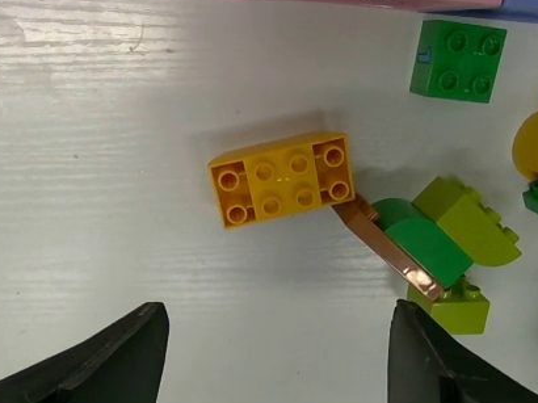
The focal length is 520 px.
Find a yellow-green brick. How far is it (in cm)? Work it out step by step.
Location: (454, 205)
Edges: (430, 184), (512, 260)
Span in pixels = sqrt((512 - 430)^2 + (260 - 184)^2) = 112 px
Physical span: about 5.5 cm
Distance = focal length * physical span / span in pixels = 520 * 5.5 / 112 = 25.5 cm
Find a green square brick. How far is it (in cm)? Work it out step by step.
Location: (457, 61)
Edges: (418, 55), (498, 68)
Span in pixels = sqrt((498 - 418)^2 + (68 - 55)^2) = 81 px
Physical span: about 3.6 cm
Distance = focal length * physical span / span in pixels = 520 * 3.6 / 81 = 23.1 cm
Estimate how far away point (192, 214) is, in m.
0.255
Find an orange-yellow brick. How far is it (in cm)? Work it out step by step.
Location: (297, 175)
Edges: (215, 192), (350, 163)
Span in pixels = sqrt((350 - 215)^2 + (192 - 163)^2) = 138 px
Physical span: about 6.3 cm
Distance = focal length * physical span / span in pixels = 520 * 6.3 / 138 = 23.7 cm
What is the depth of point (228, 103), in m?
0.236
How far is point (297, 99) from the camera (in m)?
0.239
